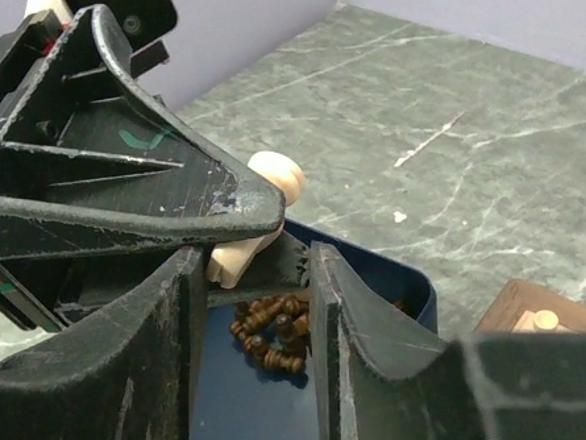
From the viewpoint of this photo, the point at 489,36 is 65.3 cm away.
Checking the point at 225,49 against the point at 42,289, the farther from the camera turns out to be the point at 225,49.
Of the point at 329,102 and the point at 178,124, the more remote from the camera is the point at 329,102.
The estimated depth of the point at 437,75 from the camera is 62.7 cm.
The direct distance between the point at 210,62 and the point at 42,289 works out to 59.4 cm.
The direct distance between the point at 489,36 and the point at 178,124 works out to 58.8 cm.
